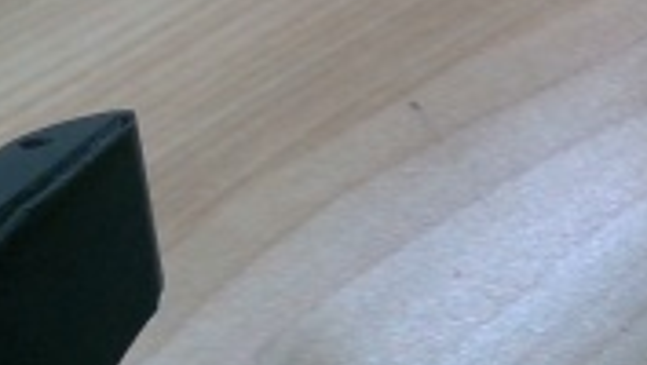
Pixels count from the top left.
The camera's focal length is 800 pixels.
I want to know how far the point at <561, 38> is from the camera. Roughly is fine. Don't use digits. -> fourteen centimetres
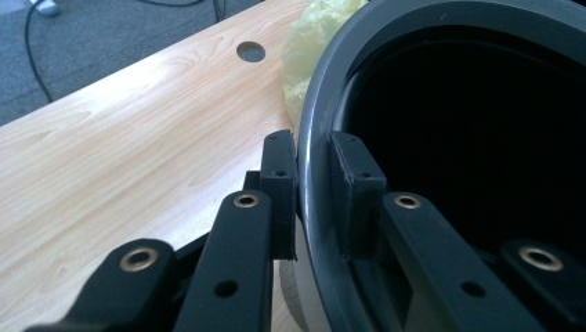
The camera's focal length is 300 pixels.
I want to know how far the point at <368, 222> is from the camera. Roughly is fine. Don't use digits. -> eight centimetres
